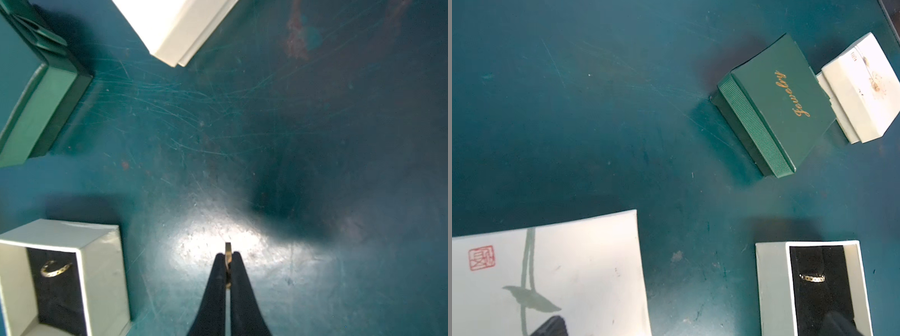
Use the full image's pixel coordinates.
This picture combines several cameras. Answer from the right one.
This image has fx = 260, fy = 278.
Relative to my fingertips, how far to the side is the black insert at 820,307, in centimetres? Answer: 9.6 cm to the right
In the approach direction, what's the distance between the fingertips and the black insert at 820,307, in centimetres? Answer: Approximately 6.8 cm
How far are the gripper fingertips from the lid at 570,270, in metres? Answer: Approximately 0.066 m
